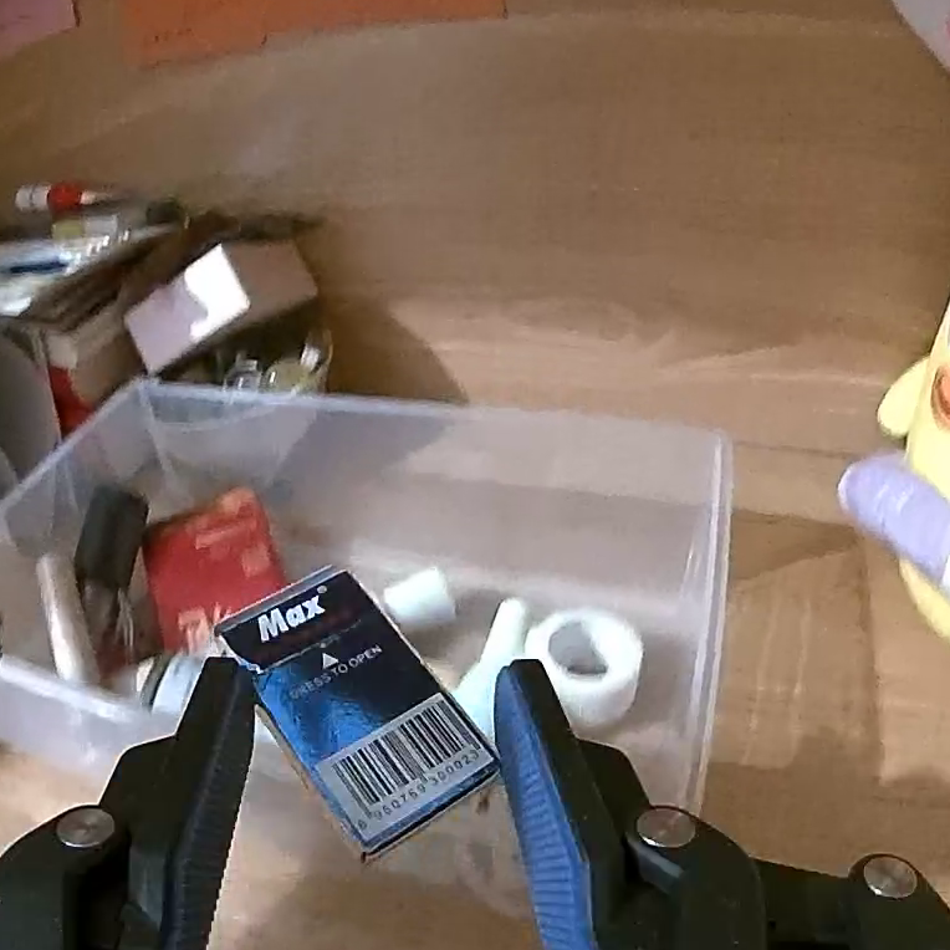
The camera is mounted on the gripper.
Moving the tape roll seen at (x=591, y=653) toward the small blue packet seen at (x=369, y=725): is that a move to the left or to the right in this view?
left
Horizontally in the photo, is the path from the tape roll to the red packet seen at (x=210, y=562) to the right or to the left?
left
Seen from the camera, does the small blue packet seen at (x=369, y=725) appear closer or farther than the red packet seen at (x=210, y=562)?
closer
Is the small blue packet seen at (x=369, y=725) less than 0.5 inches wide?
no
Destination is the tape roll. Moving the small blue packet seen at (x=369, y=725) there: closer to the camera or farther from the camera?
farther
